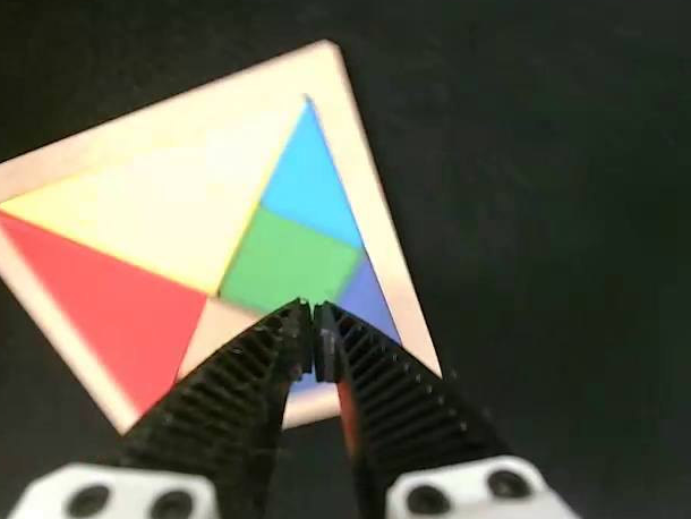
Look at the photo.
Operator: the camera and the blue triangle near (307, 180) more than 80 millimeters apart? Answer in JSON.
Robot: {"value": true}
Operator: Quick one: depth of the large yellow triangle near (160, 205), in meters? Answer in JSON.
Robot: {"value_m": 0.154}
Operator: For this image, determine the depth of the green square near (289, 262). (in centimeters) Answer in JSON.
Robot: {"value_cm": 16.6}
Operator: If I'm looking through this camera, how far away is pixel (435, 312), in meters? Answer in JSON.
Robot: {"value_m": 0.180}
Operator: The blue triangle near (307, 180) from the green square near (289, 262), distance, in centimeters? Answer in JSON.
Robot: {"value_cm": 2.8}
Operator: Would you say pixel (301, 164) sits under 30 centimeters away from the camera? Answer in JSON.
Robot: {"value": true}
